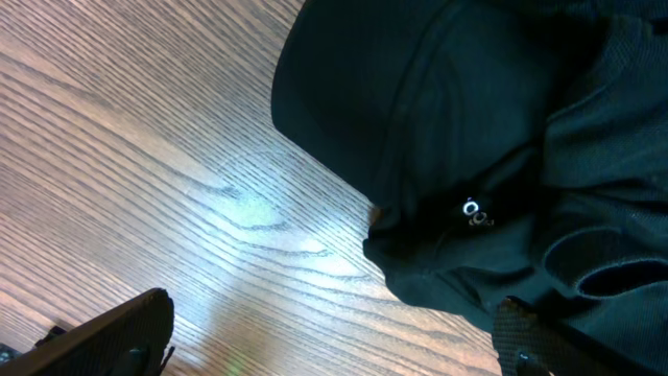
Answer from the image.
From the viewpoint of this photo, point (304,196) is 197 millimeters away.
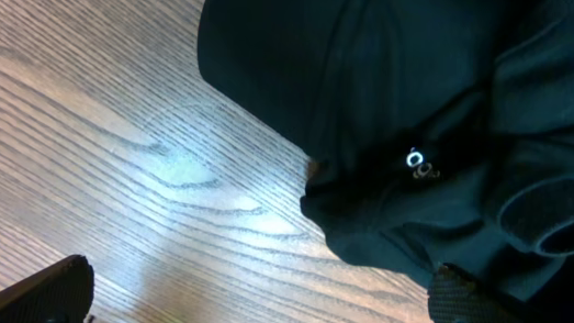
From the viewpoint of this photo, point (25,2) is 164 millimeters away.
